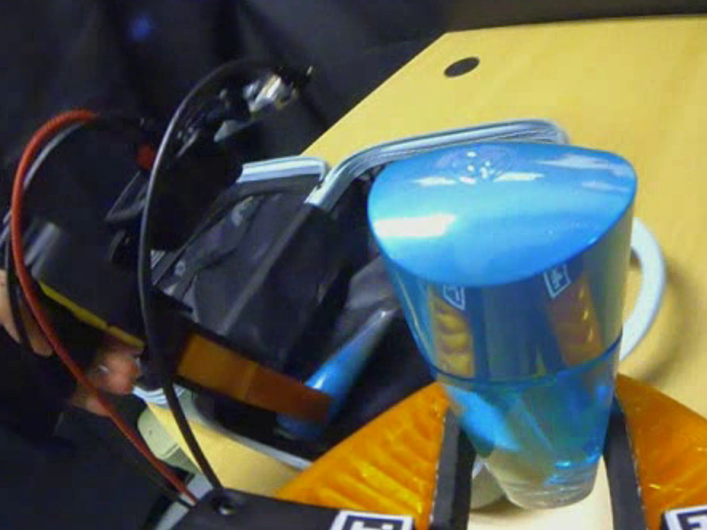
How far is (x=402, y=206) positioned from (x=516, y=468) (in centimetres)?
8.7

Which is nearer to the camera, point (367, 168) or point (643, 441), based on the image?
point (643, 441)

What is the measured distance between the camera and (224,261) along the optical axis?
0.54m

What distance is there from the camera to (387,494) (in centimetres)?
9.9

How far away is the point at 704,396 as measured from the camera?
239 millimetres

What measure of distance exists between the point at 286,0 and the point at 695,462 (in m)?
1.14

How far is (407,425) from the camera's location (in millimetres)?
126

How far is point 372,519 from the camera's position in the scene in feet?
0.27

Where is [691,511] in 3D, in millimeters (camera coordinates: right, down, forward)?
(50, 52, 65)

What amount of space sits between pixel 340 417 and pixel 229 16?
1067 mm

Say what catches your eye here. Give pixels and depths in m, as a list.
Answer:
- rounded blue cap [508,289]: 0.067 m

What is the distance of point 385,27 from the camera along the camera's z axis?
2.869ft

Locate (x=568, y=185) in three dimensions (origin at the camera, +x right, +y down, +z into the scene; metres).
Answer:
(0.030, -0.012, 0.068)

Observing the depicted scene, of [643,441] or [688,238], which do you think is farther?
[688,238]

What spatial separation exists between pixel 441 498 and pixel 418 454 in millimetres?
19

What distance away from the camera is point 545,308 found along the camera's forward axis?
7.0 centimetres

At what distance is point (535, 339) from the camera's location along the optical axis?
75 mm

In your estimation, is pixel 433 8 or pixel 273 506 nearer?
pixel 273 506
